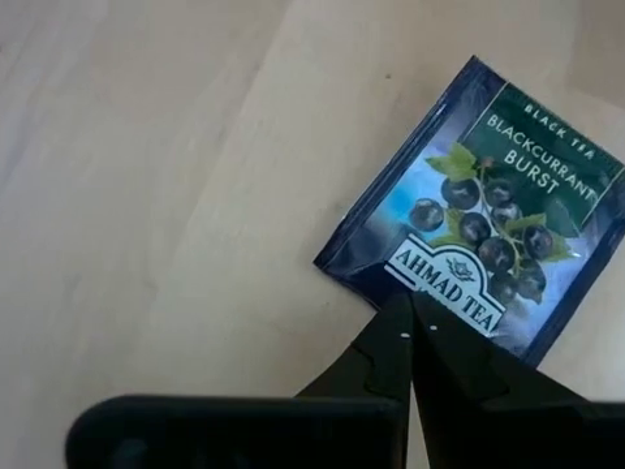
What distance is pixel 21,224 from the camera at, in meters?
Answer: 0.110
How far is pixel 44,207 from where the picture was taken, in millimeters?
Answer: 112
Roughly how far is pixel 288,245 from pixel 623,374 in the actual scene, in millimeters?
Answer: 101
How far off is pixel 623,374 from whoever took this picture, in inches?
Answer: 4.3
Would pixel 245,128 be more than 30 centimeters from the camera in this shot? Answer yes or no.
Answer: No
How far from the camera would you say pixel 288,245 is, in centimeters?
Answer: 11.3
